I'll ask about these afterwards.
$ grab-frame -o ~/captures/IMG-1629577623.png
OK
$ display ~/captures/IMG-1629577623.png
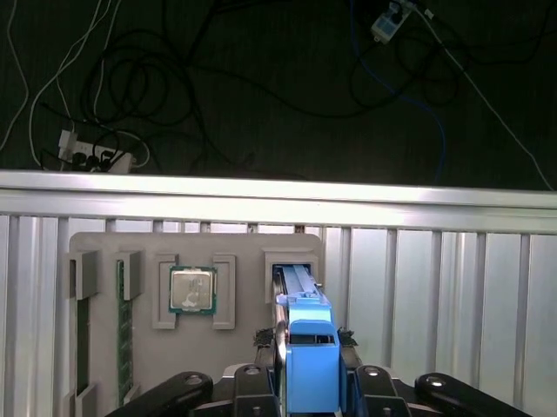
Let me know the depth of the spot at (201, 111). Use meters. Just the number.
1.112
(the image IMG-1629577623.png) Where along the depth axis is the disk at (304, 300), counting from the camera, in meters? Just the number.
0.157
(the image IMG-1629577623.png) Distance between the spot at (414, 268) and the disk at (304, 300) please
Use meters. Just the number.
0.176
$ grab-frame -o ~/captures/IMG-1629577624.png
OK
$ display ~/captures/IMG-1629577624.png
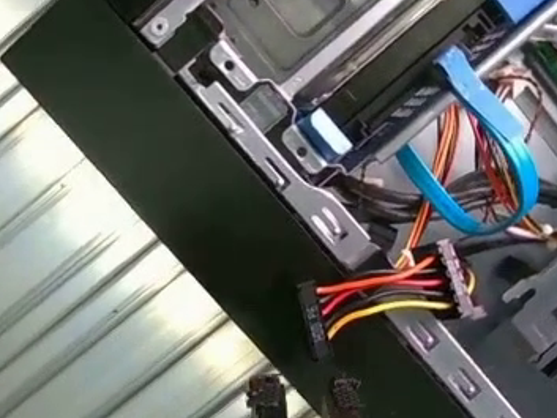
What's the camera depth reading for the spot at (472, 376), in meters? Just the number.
0.210
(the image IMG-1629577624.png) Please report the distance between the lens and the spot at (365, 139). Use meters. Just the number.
0.213
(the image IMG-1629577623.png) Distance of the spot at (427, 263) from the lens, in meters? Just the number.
0.297
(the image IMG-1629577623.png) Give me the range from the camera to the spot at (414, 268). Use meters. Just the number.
0.297
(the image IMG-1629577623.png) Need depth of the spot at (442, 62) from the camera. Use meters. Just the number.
1.128
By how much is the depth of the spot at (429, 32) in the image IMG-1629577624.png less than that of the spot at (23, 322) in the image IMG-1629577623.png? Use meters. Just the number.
0.080
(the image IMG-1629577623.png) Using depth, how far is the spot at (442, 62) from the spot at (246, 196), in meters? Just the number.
1.122
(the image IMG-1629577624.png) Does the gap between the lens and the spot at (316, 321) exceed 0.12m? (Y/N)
Y
